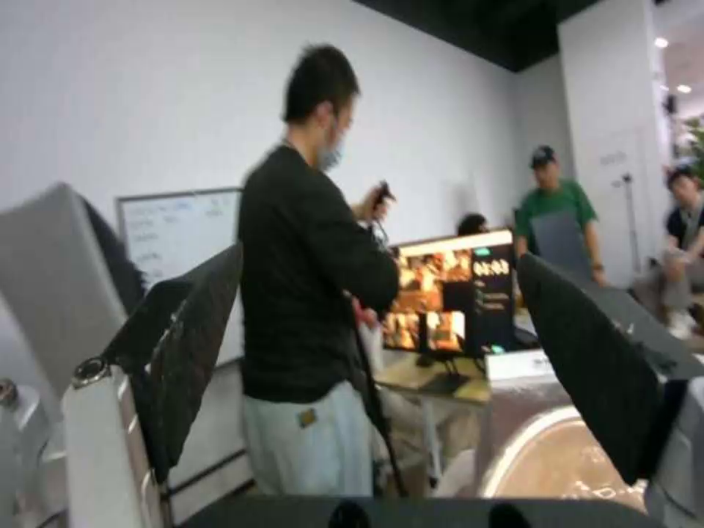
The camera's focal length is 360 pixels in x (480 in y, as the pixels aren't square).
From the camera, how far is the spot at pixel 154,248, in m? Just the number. 2.18
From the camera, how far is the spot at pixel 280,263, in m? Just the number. 1.02
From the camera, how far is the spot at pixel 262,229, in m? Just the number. 1.02
